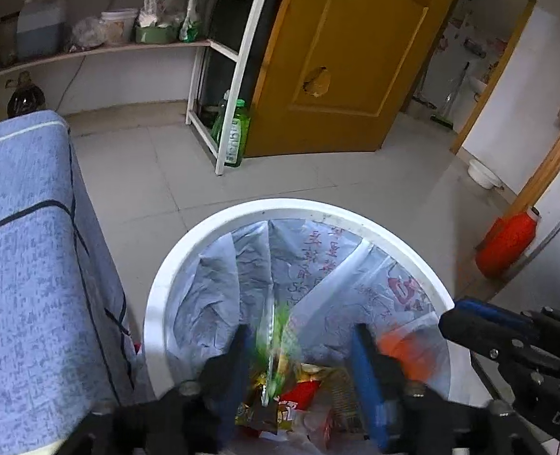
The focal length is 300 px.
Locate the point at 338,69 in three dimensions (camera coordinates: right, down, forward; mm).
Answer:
(206, -595, 976)

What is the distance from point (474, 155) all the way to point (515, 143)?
383 mm

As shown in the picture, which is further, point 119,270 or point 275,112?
point 275,112

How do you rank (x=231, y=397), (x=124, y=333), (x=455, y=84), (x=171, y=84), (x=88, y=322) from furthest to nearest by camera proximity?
(x=455, y=84) → (x=171, y=84) → (x=124, y=333) → (x=88, y=322) → (x=231, y=397)

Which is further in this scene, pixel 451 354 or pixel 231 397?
pixel 451 354

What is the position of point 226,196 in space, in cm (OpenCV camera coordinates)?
(-16.5, -9.5, 89.4)

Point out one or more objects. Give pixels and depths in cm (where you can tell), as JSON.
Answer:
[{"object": "white bin", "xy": [170, 289], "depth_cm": 17.1}, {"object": "liner bag", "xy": [218, 280], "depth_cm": 24.4}, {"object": "green wrapper", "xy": [273, 333]}]

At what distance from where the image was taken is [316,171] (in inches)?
44.76

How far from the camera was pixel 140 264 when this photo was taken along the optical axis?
0.643m

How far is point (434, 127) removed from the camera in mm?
2526

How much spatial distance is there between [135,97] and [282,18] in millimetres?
651

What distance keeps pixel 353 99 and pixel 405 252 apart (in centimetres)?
105.4

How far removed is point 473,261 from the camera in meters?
1.008

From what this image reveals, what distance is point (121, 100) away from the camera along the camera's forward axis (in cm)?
98.1

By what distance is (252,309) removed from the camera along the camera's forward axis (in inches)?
11.82

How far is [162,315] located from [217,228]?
0.268ft

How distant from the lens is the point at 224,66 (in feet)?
2.907

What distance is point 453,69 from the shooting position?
2518 mm
